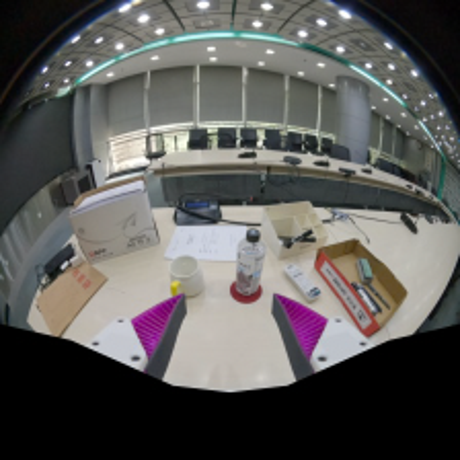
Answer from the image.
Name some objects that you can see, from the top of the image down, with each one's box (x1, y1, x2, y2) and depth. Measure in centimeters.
black office chair: [218, 127, 236, 148], 420.6 cm
black office chair: [240, 127, 259, 148], 460.4 cm
black office chair: [187, 129, 207, 150], 411.6 cm
black office chair: [263, 129, 281, 150], 465.3 cm
black office chair: [285, 131, 304, 152], 478.6 cm
black office chair: [304, 133, 320, 154], 485.4 cm
black office chair: [146, 136, 166, 162], 398.8 cm
black office chair: [320, 138, 333, 154], 493.7 cm
black office chair: [329, 144, 351, 162], 285.5 cm
white cardboard box: [70, 179, 160, 263], 50.9 cm
black desk phone: [175, 199, 222, 226], 78.3 cm
beige desk organizer: [261, 201, 329, 259], 64.2 cm
white paper sheet: [164, 224, 246, 261], 66.1 cm
clear plastic bottle: [236, 228, 265, 296], 38.6 cm
red cardboard box: [314, 240, 407, 337], 56.3 cm
white mug: [170, 255, 203, 298], 49.5 cm
red round coaster: [230, 281, 263, 304], 46.6 cm

